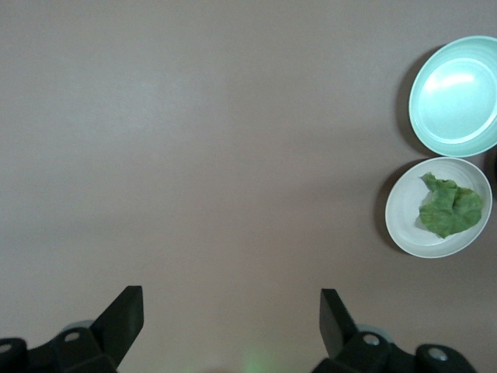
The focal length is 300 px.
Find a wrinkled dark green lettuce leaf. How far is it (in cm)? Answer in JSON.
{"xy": [453, 210], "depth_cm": 56.3}
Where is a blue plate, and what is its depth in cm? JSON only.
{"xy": [453, 100], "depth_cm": 52.8}
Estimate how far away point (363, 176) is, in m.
0.57
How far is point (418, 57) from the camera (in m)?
0.52
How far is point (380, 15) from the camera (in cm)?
50.1
